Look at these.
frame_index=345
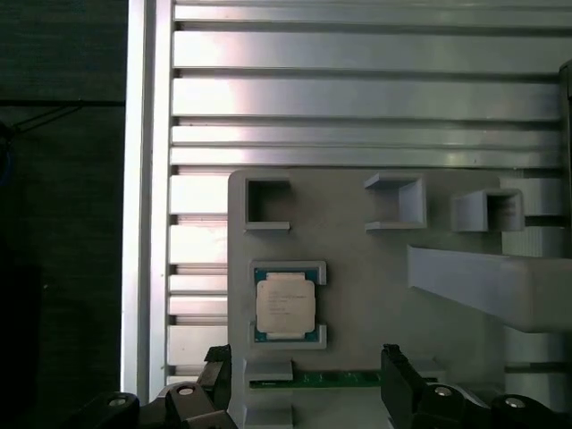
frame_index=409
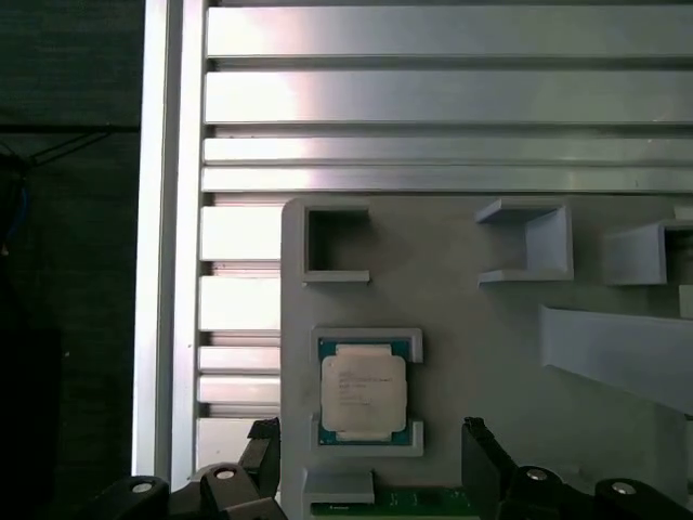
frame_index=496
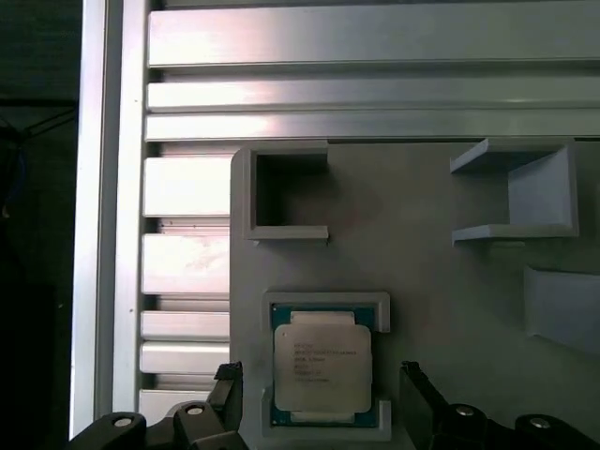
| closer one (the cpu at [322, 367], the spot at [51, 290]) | The cpu at [322, 367] |
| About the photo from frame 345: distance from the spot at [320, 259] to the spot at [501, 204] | 5.4 in |
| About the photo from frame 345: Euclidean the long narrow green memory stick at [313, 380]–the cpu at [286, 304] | 2.3 in |
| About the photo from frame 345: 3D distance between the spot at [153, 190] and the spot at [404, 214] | 7.8 in |
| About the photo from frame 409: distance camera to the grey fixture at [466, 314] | 9.2 in |
